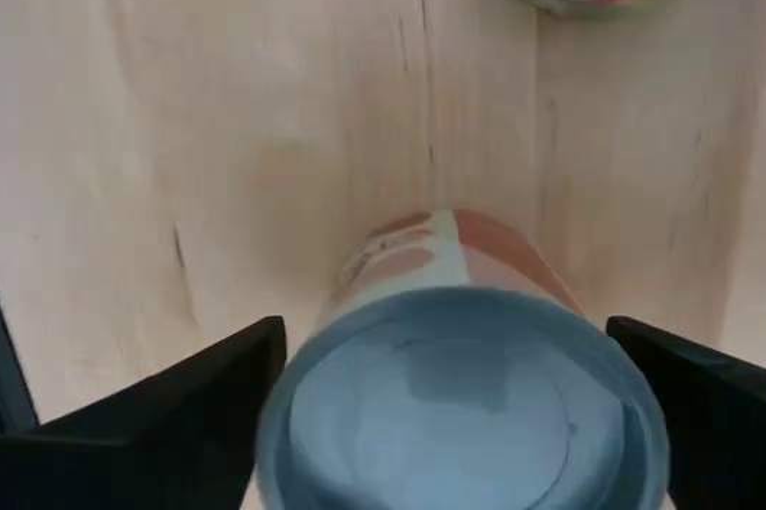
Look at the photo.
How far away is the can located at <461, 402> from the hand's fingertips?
Roughly 0.039 m.
